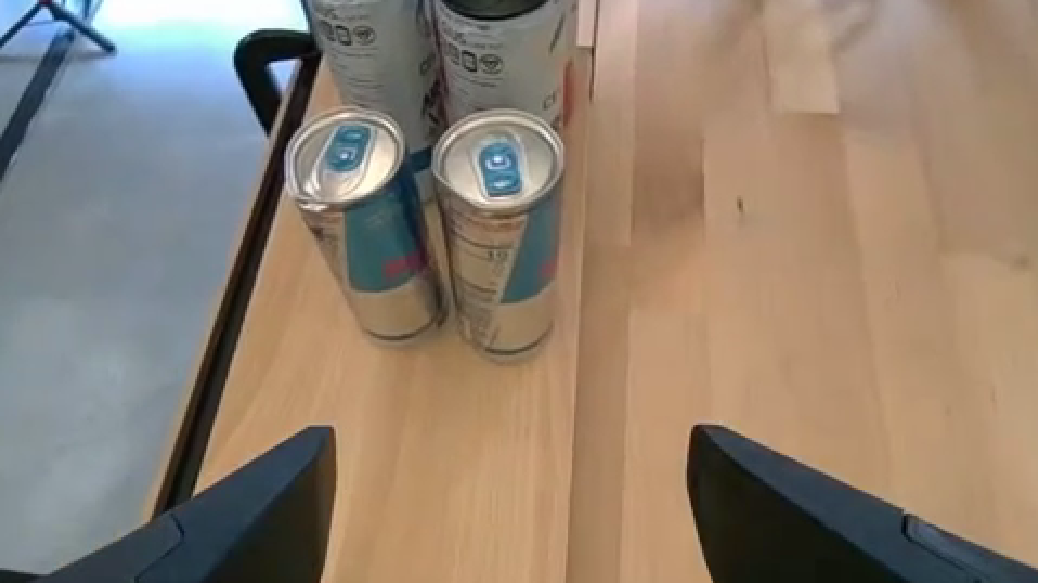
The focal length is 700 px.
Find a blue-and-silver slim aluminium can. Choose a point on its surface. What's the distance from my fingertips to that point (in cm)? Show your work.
Where the fingertips would meet: pixel (504, 456), depth ≈ 11.0 cm
Blue-and-silver slim aluminium can: pixel (349, 183), depth ≈ 28.7 cm
Forward = object depth − fingertip depth = 28.7 − 11.0 = 17.7 cm
Right of the fingertips ≈ -4.7 cm
Down from the fingertips ≈ -8.0 cm
Straight-line distance = √(forward² + right² + down²) = √(17.7² + (-4.7)² + (-8.0)²) = 20.0 cm
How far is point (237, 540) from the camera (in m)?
0.069
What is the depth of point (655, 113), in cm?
51.2
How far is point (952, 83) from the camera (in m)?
0.490
